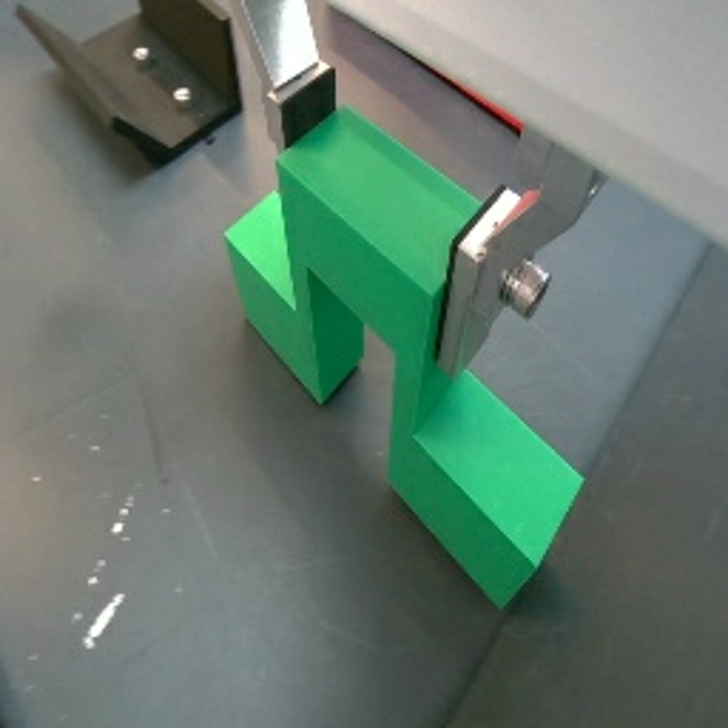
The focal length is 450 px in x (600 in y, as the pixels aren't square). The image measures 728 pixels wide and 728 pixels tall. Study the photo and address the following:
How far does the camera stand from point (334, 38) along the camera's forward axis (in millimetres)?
345

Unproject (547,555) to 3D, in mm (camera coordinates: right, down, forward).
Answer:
(79, 59, 181)

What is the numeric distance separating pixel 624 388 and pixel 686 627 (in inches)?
4.39

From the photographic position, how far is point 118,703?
0.17 m

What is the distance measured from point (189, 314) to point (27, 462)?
8.9 cm

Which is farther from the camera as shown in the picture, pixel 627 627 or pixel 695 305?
pixel 695 305

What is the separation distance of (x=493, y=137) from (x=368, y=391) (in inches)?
6.86

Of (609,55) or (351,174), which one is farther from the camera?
(351,174)

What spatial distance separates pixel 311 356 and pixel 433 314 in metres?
0.09

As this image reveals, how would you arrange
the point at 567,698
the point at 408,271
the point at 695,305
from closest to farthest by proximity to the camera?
the point at 408,271, the point at 567,698, the point at 695,305

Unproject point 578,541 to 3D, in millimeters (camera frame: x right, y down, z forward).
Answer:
(90, 54, 178)

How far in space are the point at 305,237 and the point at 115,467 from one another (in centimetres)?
12.7

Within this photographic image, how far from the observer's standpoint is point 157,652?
0.17 m

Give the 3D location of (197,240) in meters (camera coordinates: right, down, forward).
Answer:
(-0.092, -0.054, 0.258)

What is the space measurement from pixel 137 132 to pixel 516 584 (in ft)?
0.87

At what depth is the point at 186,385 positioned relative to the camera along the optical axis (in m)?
0.22

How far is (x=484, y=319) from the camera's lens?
125mm

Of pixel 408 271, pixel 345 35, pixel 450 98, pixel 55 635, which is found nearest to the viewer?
pixel 408 271

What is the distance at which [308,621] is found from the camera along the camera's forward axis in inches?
7.05

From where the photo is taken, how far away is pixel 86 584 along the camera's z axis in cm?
18.2

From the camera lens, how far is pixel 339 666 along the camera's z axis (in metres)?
0.17

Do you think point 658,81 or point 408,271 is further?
point 408,271

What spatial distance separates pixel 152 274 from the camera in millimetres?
247
